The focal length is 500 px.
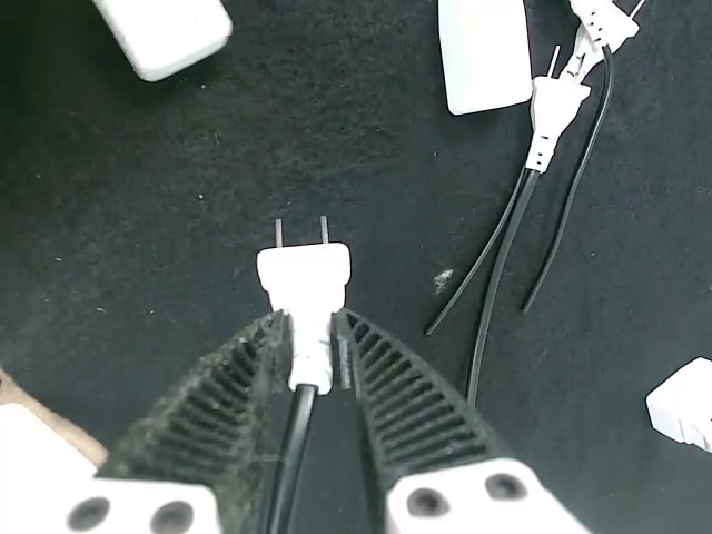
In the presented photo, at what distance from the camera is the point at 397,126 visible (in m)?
0.208

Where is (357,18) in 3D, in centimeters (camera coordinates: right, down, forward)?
(0.3, -9.2, 19.2)

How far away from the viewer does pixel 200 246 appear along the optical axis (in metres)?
0.191

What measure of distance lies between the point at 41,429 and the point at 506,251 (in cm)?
20.1

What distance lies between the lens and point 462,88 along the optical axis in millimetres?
202

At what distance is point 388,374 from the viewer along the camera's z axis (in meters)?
0.105

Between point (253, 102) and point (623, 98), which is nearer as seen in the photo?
point (253, 102)

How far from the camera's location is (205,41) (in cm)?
15.7

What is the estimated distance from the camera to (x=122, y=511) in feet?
0.233

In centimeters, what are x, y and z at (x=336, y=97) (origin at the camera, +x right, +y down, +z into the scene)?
(-0.5, -6.3, 19.6)

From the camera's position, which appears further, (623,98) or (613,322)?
(613,322)

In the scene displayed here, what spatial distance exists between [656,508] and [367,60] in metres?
0.339

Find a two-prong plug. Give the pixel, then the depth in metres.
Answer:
[303,273], 0.140 metres

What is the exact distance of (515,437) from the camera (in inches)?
10.68

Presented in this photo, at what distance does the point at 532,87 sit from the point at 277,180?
0.120m

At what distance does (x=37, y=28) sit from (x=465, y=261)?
18.5cm

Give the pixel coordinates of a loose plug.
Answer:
(553, 102)

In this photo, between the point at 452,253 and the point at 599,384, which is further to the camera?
the point at 599,384

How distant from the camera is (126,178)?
0.177 meters
